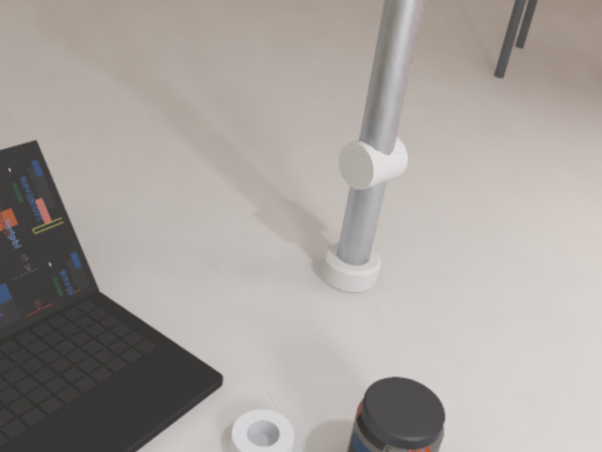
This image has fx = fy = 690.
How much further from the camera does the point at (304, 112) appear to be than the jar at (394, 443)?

Depth difference is 82.2 cm.

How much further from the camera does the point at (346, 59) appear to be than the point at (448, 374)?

Depth difference is 95.7 cm.

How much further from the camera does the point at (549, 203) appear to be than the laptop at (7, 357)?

Depth difference is 49.3 cm.

